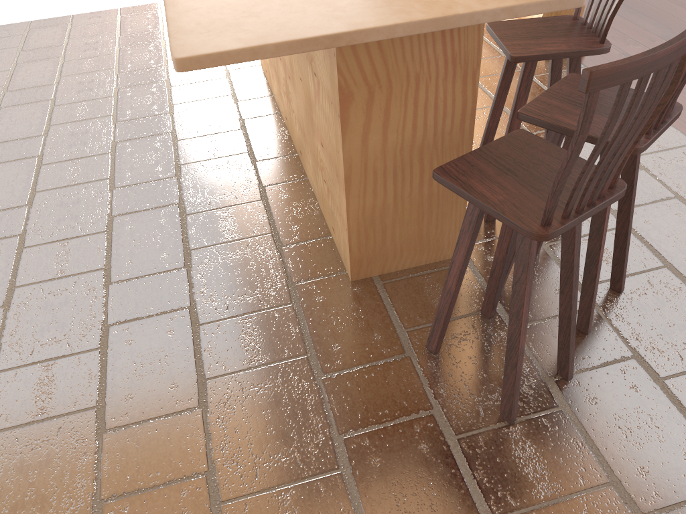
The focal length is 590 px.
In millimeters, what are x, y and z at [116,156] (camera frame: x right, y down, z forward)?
(-1389, -617, 3638)

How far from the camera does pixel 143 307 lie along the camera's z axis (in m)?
2.63

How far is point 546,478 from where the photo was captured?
1.93 metres

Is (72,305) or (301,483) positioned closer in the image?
(301,483)

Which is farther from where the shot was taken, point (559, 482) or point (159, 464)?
point (159, 464)

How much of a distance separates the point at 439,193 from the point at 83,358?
1619 millimetres

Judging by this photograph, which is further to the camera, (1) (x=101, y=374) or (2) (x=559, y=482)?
(1) (x=101, y=374)

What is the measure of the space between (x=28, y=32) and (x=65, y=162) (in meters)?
2.56

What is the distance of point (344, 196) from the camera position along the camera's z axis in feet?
7.84

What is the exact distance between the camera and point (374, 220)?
2.50 meters

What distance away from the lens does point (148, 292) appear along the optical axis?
8.88 feet

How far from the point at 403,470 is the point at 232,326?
956 mm

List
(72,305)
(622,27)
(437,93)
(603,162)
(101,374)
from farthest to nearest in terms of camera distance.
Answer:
(622,27)
(72,305)
(101,374)
(437,93)
(603,162)

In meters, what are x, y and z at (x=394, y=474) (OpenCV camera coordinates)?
(0.17, 0.72, 1.97)

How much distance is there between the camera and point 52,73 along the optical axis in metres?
4.65

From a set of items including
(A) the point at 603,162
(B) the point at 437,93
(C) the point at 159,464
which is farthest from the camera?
(B) the point at 437,93

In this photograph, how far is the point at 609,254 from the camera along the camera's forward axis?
8.92 ft

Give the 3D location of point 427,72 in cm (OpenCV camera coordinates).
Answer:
(30, -66, 212)

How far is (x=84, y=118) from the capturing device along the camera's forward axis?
4046mm

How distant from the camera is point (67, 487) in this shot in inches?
79.0

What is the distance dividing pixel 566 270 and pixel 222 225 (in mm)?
1769

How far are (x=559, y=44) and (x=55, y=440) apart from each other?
8.13ft

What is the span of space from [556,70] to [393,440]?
1825 millimetres
